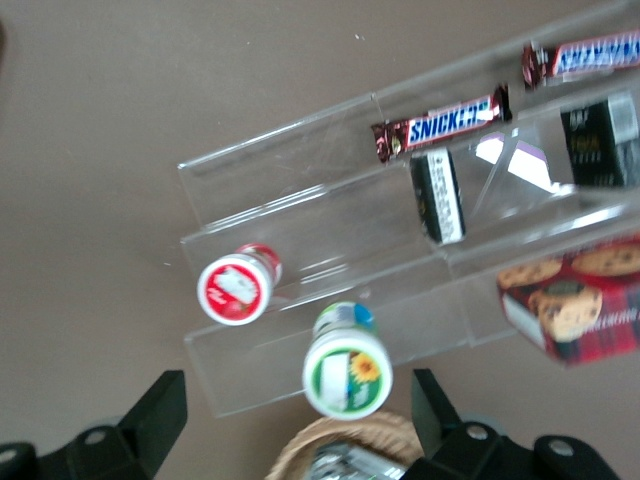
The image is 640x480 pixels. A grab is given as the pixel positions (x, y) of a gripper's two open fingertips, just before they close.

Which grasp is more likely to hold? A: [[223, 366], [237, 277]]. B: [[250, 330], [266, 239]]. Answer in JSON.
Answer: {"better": "B", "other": "finger_hits_object"}

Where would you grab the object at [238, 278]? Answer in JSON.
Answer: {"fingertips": [[210, 250], [275, 313]]}

